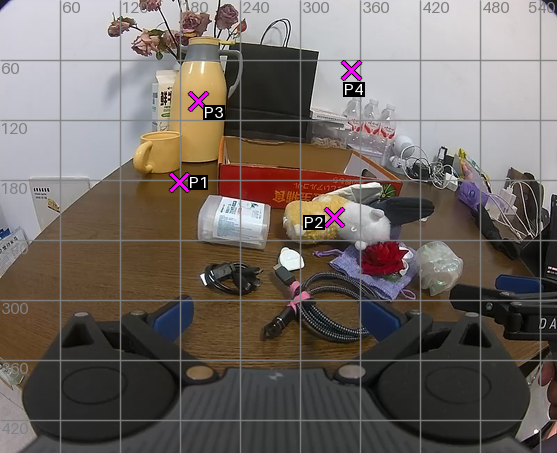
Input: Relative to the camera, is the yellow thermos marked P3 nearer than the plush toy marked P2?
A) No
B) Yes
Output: A) No
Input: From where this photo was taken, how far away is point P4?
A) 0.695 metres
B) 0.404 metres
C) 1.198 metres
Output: A) 0.695 metres
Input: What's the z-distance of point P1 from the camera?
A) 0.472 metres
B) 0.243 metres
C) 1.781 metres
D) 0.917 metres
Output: A) 0.472 metres
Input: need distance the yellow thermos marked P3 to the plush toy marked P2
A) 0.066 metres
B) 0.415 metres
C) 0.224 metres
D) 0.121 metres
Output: B) 0.415 metres
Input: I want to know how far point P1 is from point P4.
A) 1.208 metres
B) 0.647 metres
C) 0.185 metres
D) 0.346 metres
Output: B) 0.647 metres
